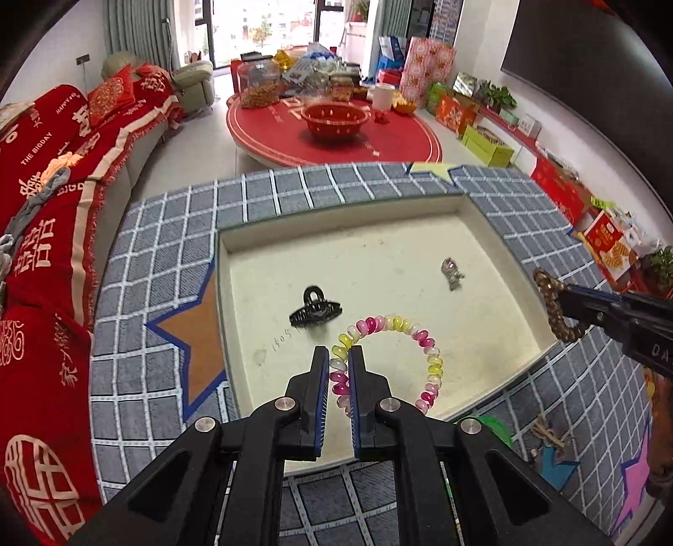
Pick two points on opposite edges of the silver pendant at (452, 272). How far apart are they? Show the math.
True size ≈ 3.2 cm
Edges: (445, 258), (459, 287)
Apparent size = √((459 − 445)² + (287 − 258)²) = 32 px
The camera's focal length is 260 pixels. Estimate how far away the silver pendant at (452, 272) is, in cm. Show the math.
Depth = focal length × true size ÷ apparent size = 260 × 3.2 ÷ 32 = 26.0 cm
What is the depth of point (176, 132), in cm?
153.2
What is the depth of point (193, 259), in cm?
24.1
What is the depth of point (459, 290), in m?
0.242
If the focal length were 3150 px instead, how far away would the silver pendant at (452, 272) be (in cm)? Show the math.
Depth = focal length × true size ÷ apparent size = 3150 × 3.2 ÷ 32 = 315.0 cm
